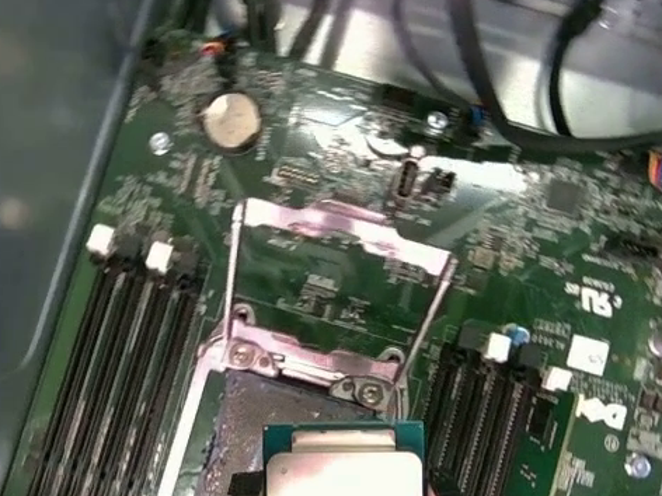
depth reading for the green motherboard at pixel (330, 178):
0.203 meters
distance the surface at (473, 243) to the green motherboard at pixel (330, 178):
0.056 meters
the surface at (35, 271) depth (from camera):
0.176 meters
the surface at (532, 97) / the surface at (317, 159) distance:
0.090 meters
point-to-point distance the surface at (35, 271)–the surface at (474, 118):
0.153 meters
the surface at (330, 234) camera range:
0.200 meters
